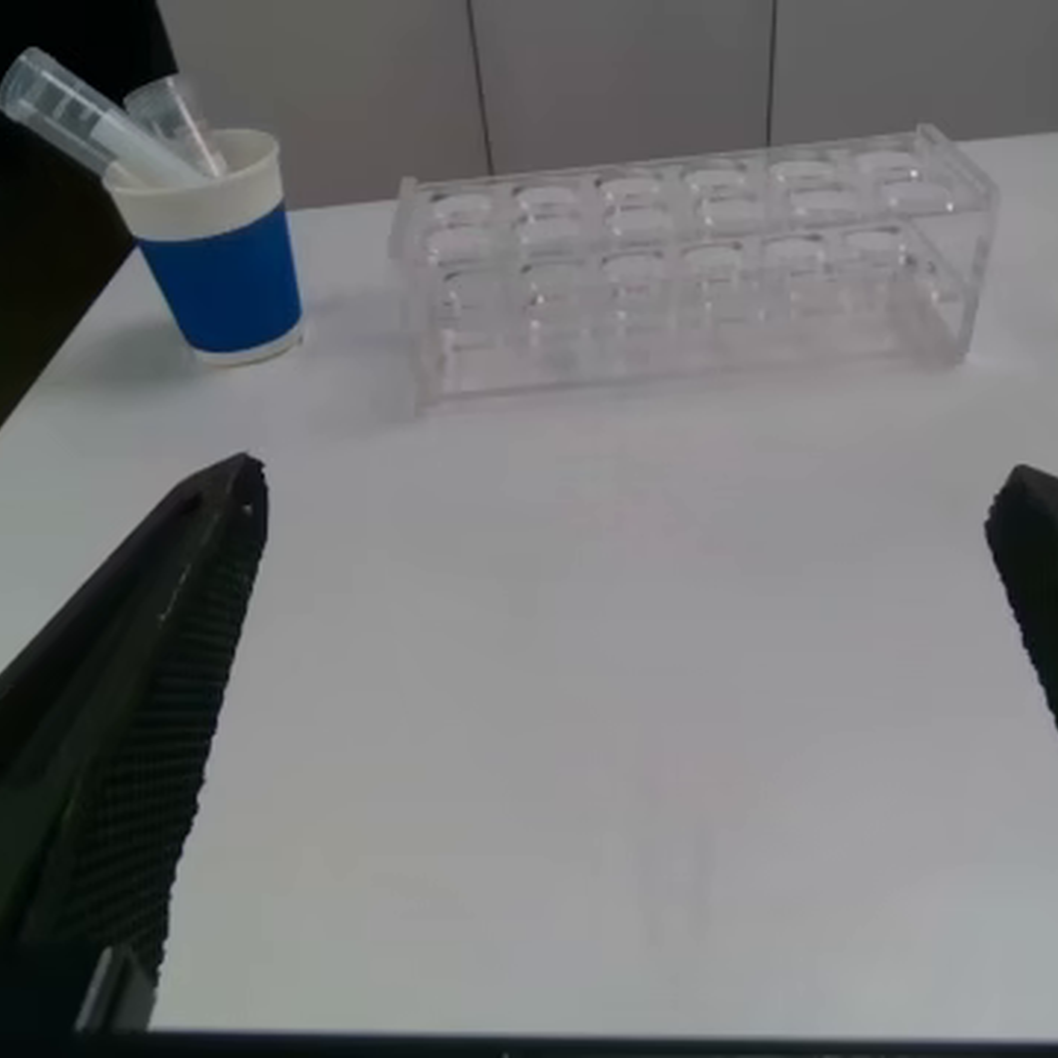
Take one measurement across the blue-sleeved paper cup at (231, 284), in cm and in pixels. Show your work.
Physical size ≈ 8.6 cm
Endpoints: (199, 186), (257, 359)
Size in pixels = √((257 − 199)² + (359 − 186)²) = 182 px
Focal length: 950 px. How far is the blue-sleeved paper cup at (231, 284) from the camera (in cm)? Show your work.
Depth = focal length × physical size / size in pixels = 950 × 8.6 / 182 = 44.9 cm
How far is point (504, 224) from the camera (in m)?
0.396
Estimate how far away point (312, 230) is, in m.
0.580
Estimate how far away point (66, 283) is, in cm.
244.1
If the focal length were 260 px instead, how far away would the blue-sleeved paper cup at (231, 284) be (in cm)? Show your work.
Depth = focal length × physical size / size in pixels = 260 × 8.6 / 182 = 12.3 cm
